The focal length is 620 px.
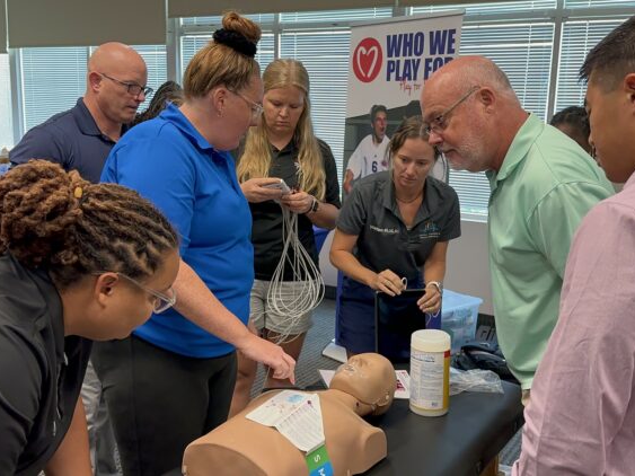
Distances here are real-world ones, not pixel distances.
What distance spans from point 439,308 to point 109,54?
1.53 m

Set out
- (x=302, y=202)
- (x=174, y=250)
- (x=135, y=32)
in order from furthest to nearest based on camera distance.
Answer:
(x=135, y=32) > (x=302, y=202) > (x=174, y=250)

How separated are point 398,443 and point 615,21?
3385 millimetres

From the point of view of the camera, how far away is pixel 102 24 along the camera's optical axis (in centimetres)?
549

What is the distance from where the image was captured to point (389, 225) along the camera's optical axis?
2356 millimetres

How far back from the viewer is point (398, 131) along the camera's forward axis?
225cm

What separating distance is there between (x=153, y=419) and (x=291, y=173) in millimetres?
1150

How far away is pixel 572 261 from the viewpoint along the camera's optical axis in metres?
0.84

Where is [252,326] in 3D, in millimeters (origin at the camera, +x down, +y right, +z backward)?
(304, -224, -2152)

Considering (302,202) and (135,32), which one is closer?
(302,202)

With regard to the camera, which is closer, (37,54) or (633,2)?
(633,2)

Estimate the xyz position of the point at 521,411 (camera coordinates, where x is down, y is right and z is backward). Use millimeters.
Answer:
(463, 545, -1644)

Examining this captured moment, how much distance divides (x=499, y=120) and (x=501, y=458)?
5.46 ft

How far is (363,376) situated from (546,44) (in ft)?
10.7

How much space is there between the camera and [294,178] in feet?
7.72

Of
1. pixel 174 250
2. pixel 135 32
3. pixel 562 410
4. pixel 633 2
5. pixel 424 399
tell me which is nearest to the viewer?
pixel 562 410

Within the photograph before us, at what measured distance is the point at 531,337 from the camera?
4.54 ft

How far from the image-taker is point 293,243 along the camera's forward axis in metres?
2.30

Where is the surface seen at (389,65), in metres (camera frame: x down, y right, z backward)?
(-0.96, 0.40, -3.46)

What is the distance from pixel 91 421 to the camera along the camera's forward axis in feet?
7.33

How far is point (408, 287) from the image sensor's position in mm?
2388

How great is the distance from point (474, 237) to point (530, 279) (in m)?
3.00
